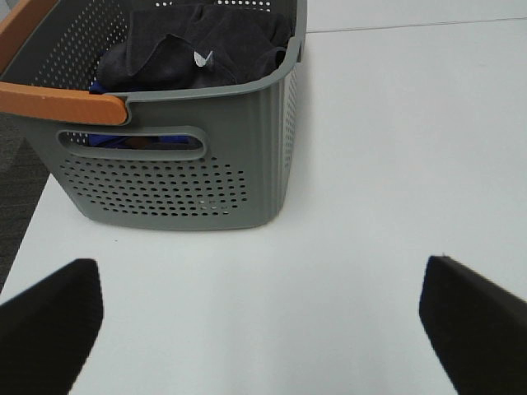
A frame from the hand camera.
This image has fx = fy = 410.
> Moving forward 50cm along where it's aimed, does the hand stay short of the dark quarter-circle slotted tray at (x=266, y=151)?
I don't see any dark quarter-circle slotted tray in this image.
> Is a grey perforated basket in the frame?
yes
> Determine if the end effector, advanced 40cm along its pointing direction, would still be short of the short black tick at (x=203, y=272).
I can't tell, because I don't see any short black tick.
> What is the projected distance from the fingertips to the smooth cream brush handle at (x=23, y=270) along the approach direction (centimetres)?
I don't see any smooth cream brush handle in this image.
